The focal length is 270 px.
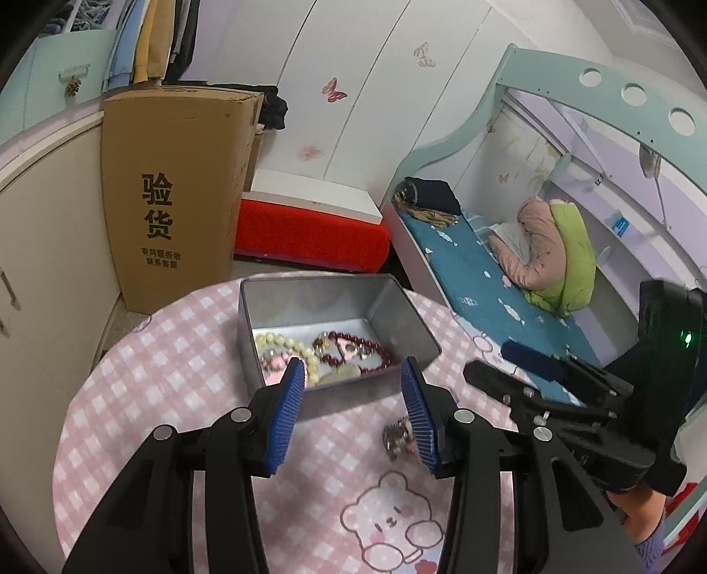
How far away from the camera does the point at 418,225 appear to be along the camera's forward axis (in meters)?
1.314

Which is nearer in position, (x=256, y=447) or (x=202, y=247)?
(x=256, y=447)

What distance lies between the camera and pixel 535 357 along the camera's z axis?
0.180m

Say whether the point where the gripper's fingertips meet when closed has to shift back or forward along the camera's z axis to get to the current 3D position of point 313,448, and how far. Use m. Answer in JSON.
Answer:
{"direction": "forward", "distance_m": 0.056}

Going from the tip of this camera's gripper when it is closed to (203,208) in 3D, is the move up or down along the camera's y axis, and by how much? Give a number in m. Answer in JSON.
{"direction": "up", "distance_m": 0.286}

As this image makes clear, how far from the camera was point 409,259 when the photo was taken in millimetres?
1259

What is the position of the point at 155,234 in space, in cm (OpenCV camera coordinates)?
(-62.8, -19.3, 67.6)

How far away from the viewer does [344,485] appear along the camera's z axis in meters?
0.173

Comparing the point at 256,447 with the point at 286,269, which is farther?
the point at 286,269

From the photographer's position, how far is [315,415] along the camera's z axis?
19.8 centimetres

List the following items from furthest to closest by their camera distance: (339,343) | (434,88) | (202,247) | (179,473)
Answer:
(434,88) > (202,247) > (339,343) > (179,473)

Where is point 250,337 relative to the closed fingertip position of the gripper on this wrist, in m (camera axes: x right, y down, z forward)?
(-0.065, -0.009, 0.032)

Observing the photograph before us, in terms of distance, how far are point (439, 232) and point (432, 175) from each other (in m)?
0.417

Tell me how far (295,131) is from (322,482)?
1.438 metres

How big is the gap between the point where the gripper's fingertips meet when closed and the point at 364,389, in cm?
7.1

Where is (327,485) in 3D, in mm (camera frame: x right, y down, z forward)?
(-21, 141, 168)

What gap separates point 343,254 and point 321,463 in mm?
1235

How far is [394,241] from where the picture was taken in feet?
4.617

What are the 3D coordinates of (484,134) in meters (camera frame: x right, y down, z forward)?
(0.782, -0.986, 1.315)

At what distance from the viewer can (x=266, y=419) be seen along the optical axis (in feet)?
0.252

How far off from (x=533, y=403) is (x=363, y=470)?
0.140 meters

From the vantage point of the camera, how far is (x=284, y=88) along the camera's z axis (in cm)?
100.2

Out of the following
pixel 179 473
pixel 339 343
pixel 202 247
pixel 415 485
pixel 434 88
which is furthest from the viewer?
pixel 434 88

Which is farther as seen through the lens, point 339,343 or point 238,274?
point 238,274

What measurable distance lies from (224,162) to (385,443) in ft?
2.329

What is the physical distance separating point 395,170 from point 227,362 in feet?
4.937

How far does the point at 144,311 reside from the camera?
0.882m
